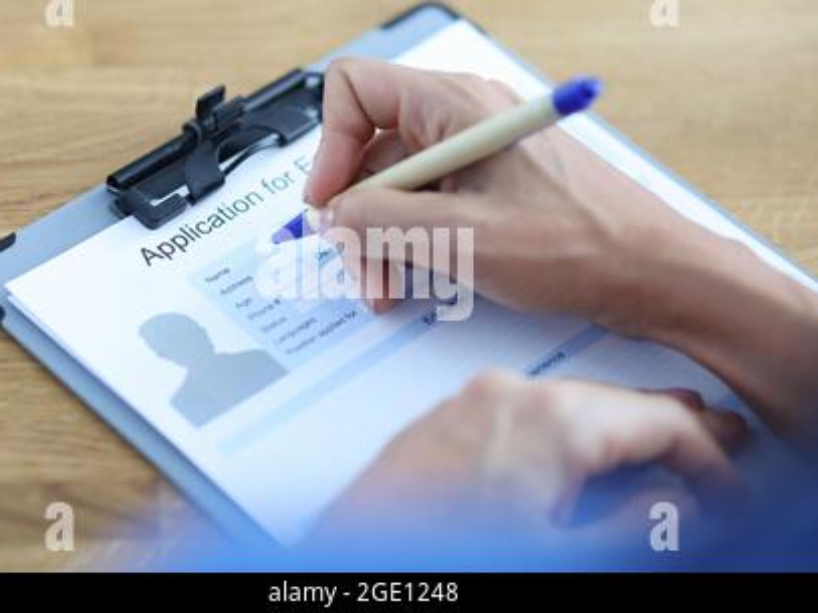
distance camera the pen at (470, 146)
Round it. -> 72 cm
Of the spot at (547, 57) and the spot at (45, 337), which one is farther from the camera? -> the spot at (547, 57)
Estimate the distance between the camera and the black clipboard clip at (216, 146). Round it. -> 81 cm
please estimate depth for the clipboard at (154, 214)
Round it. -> 79 cm
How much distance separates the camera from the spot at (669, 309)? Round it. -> 73 cm
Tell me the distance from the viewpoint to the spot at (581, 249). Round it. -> 72 cm
